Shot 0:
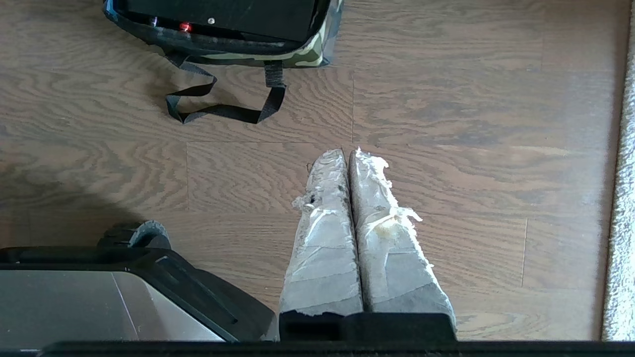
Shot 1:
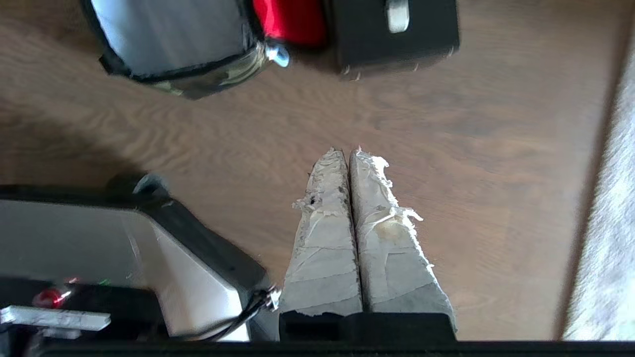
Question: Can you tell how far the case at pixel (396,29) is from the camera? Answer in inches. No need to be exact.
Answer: 17

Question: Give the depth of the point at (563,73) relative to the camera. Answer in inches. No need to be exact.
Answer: 22

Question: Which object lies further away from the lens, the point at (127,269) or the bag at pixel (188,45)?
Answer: bag at pixel (188,45)

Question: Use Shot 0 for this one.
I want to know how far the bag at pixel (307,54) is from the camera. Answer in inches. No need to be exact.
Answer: 17

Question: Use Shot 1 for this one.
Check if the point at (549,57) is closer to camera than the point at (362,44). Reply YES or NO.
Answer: NO.

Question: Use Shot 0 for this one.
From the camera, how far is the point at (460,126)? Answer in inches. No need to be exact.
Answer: 22

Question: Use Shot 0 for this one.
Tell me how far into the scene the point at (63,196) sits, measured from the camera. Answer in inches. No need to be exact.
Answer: 23

